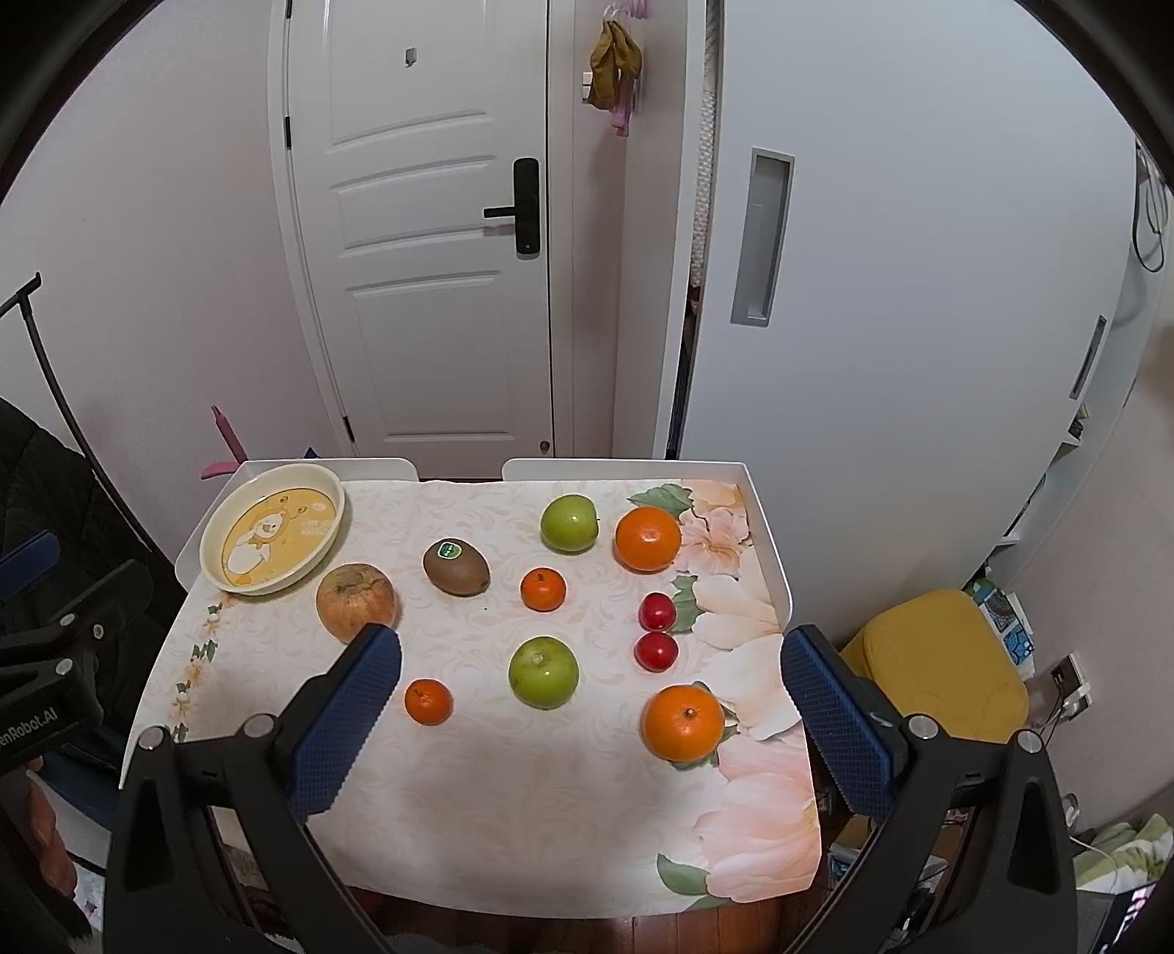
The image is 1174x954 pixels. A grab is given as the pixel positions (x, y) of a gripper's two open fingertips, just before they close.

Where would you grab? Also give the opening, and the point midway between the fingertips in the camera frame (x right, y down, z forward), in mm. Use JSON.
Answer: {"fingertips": [[541, 555], [602, 512]], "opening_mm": 80, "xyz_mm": [-14, 32, 430]}

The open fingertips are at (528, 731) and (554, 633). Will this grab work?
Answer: Yes

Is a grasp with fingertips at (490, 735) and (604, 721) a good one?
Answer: No

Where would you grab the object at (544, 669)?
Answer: [[497, 687], [591, 672]]

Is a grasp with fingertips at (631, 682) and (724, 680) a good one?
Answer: No

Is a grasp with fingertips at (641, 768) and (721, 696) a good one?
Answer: Yes

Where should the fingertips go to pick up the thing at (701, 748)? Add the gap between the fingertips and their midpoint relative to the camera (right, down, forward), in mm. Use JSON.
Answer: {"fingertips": [[635, 703], [726, 753]], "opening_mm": 79, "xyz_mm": [68, 166, 292]}

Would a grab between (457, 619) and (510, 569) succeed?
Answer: No

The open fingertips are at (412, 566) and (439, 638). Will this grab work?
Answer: No

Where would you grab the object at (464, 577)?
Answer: [[419, 587], [497, 562]]

